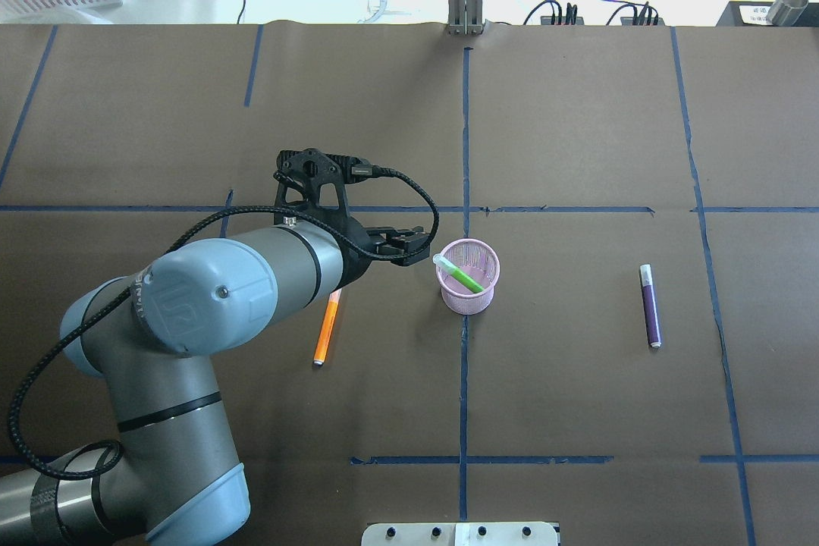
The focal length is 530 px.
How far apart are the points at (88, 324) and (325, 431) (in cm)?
41.9
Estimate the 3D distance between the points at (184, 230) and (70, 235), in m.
0.183
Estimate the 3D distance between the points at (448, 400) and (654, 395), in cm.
30.7
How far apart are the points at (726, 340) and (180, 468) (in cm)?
74.2
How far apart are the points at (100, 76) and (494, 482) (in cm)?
100.9
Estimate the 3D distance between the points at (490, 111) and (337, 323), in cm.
46.8
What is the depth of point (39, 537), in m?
0.391
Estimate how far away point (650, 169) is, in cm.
93.1
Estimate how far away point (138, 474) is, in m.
0.392
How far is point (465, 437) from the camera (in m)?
0.769
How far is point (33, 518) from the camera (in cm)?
39.0
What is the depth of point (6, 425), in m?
0.763
